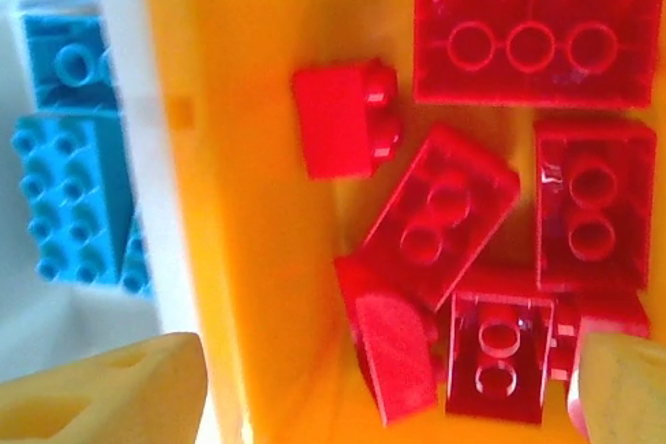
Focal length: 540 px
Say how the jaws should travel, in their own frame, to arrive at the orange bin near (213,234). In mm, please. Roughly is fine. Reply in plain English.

Travel 39 mm left, 6 mm up and 30 mm forward.

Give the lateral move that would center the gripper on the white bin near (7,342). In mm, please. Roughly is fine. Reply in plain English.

For the white bin near (7,342): 142 mm left.

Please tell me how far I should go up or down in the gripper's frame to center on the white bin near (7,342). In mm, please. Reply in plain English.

The gripper's vertical error to the white bin near (7,342), expressed in its own frame, is 75 mm down.

